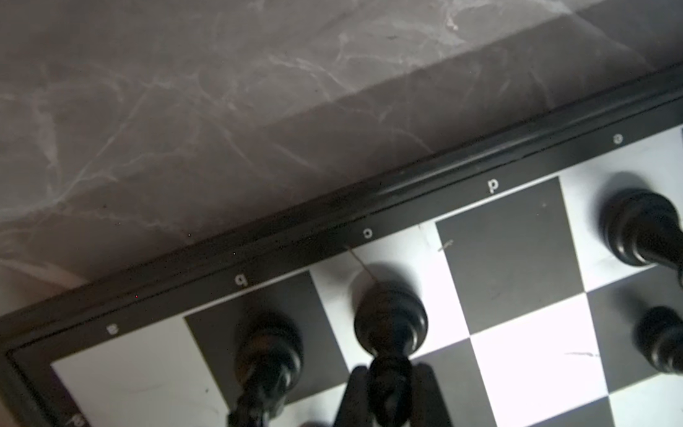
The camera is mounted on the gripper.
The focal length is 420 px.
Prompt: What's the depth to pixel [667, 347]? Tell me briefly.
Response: 116 mm or so.

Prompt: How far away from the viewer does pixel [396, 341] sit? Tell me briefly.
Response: 108 mm.

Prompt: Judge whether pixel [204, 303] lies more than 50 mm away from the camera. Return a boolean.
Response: true

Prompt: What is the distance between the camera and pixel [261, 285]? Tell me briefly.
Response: The depth is 118 mm.

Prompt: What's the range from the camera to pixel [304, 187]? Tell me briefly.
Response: It's 129 mm away.

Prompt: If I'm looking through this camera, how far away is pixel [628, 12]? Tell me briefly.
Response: About 108 mm.

